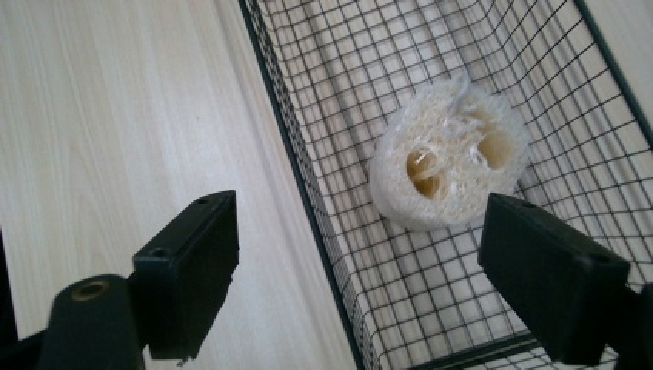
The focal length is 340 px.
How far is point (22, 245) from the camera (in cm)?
25.0
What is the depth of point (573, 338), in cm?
6.5
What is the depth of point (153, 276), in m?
0.063
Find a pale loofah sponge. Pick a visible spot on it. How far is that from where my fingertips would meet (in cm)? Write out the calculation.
Where the fingertips would meet: at (352, 204), depth ≈ 11.2 cm
Pale loofah sponge: at (452, 145), depth ≈ 14.3 cm
Ahead = object depth - fingertip depth = 14.3 - 11.2 = 3.1 cm
Right of the fingertips ≈ 4.5 cm
Down from the fingertips ≈ -2.3 cm
Distance = sqrt(ahead^2 + right^2 + down^2) = sqrt(3.1^2 + 4.5^2 + (-2.3)^2) = 5.9 cm
